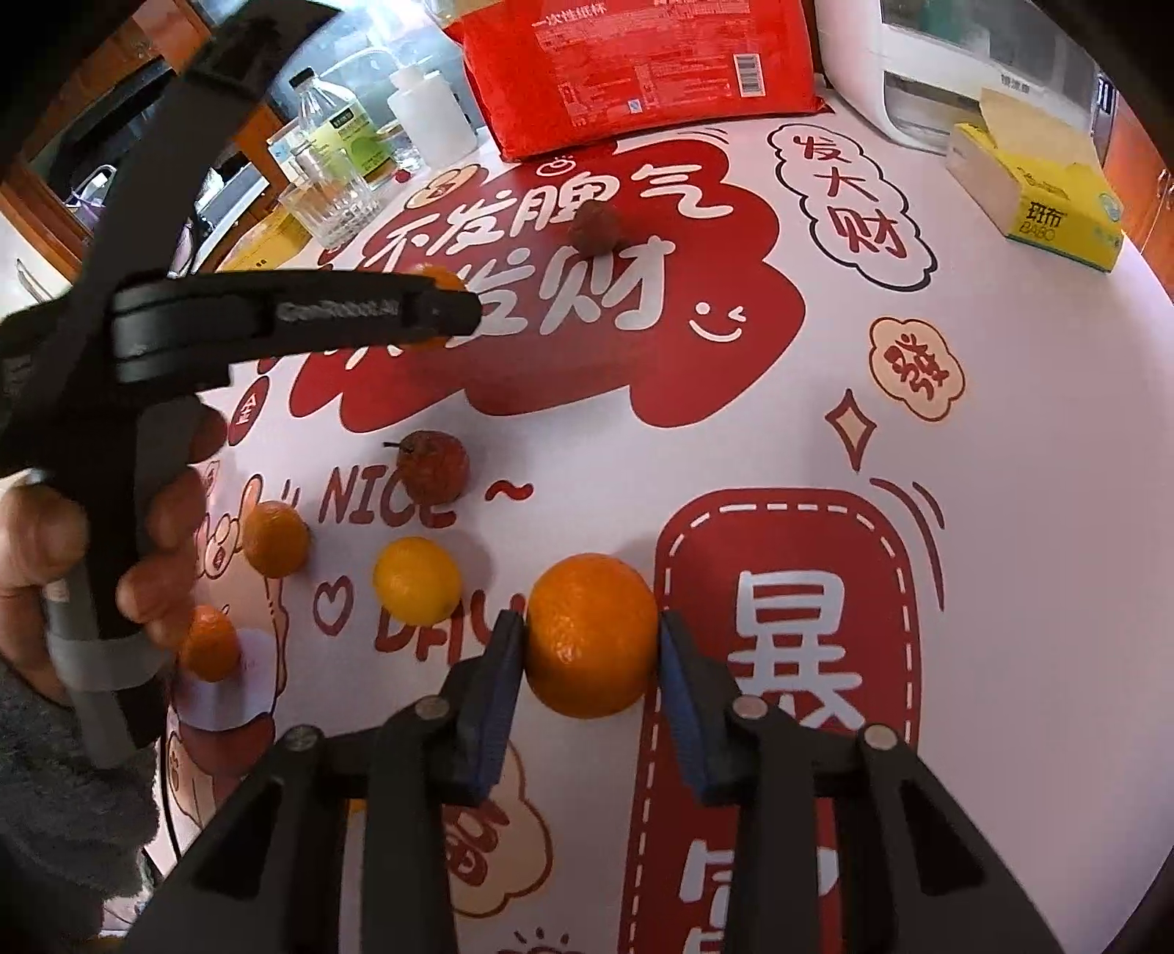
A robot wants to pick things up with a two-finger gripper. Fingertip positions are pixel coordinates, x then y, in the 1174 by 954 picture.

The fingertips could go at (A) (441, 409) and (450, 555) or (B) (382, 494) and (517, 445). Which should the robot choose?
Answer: B

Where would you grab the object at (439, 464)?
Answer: [[407, 525], [481, 427]]

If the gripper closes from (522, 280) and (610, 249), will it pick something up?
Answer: No

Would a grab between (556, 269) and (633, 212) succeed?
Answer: Yes

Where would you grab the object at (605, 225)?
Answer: [[554, 253], [641, 228]]

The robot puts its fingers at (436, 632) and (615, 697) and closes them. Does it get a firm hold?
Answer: No

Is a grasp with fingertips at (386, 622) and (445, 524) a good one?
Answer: Yes

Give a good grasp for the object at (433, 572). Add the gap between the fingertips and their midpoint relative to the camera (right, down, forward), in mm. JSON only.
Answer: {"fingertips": [[412, 652], [454, 522]], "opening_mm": 55, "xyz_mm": [-62, 33, 169]}

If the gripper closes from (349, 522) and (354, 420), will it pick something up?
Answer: No

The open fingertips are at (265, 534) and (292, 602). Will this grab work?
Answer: Yes

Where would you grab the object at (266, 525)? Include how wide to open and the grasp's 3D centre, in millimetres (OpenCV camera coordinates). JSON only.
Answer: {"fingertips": [[274, 600], [309, 494]], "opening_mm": 61, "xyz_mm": [-159, 22, 200]}

